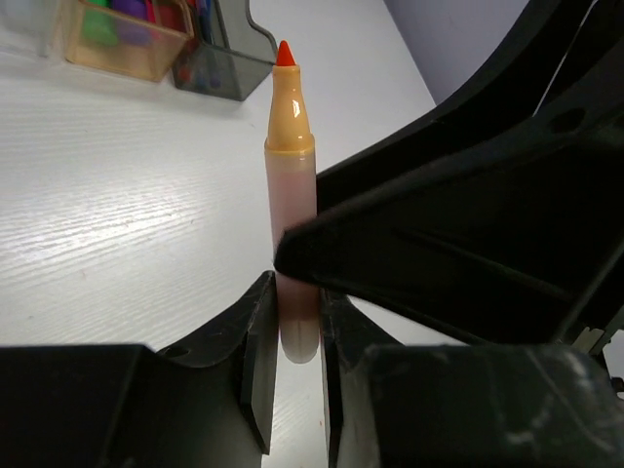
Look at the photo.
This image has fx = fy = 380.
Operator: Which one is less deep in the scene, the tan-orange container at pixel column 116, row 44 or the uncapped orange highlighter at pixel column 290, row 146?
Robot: the uncapped orange highlighter
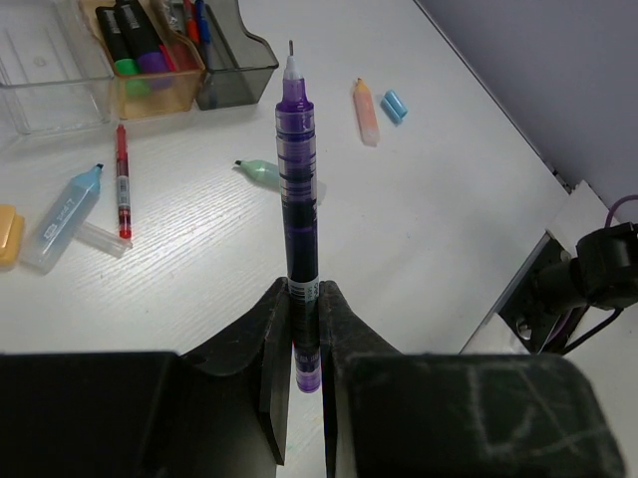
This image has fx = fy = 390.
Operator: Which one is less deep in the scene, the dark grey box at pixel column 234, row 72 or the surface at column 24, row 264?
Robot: the surface at column 24, row 264
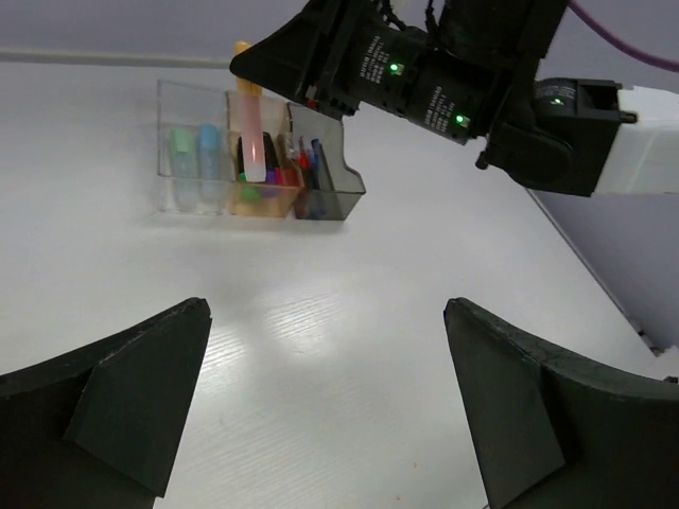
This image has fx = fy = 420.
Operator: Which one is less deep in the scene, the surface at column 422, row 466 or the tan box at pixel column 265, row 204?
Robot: the surface at column 422, row 466
